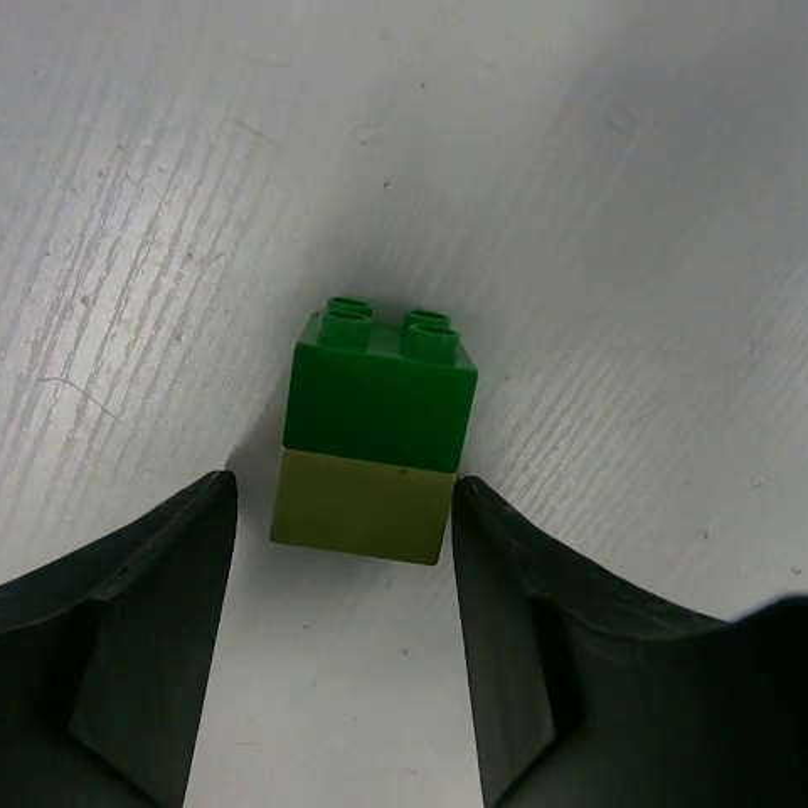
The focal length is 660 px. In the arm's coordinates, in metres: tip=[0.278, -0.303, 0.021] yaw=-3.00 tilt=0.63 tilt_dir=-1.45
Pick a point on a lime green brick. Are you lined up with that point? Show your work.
Lime green brick: at (339, 504)
Spot straight below the gripper: (339, 488)
Error right in the picture ≈ 0.001 m
Error up in the picture ≈ 0.008 m, ignoring height (the point only appears below the landing spot because of the viewpoint)
Picture right, in the arm's axes = (cos(yaw), sin(yaw)) = (cos(-3.00), sin(-3.00)) = (-0.990, -0.141)
Picture up, in the arm's axes = (-sin(yaw), cos(yaw)) = (0.141, -0.990)
Move = error right * picture right + error up * picture up = 0.001 * (-0.990, -0.141) + 0.008 * (0.141, -0.990) = (0.000, -0.008) m
Goal = tip + move = (0.278, -0.303) + (0.000, -0.008) = (0.278, -0.311) m
Distance to move = sqrt(0.000^2 + (-0.008)^2) = 0.008 m
Lined up (within 0.02 m)? 0.008 < 0.02, so yes
